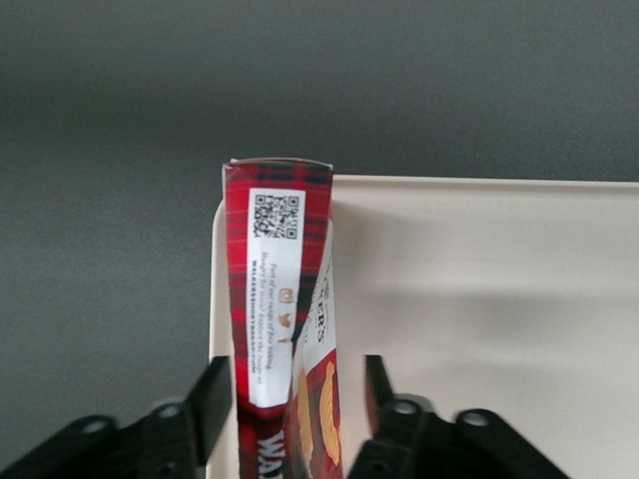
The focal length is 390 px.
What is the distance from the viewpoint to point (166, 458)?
0.086m

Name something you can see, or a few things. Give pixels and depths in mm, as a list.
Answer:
- red cookie box (285, 299): 132 mm

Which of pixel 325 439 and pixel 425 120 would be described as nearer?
pixel 325 439

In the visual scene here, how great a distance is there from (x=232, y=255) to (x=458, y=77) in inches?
7.65

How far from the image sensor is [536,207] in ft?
0.790

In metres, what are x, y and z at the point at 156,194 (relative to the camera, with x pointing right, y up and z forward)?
(-0.105, 0.032, 0.243)

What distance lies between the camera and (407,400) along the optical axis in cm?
11.4

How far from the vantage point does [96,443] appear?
0.099 m

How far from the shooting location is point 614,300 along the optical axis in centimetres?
23.8

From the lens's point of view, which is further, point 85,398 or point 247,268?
point 85,398

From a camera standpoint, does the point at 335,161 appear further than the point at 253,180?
Yes

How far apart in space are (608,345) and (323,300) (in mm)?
190

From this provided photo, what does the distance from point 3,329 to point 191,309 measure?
0.118 metres

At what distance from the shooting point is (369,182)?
9.40 inches

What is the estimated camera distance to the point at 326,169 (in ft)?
0.473

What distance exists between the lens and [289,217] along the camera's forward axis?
13.6cm

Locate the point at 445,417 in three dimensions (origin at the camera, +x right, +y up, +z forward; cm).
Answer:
(7.6, -10.6, 23.6)

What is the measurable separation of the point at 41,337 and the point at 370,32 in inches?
11.17
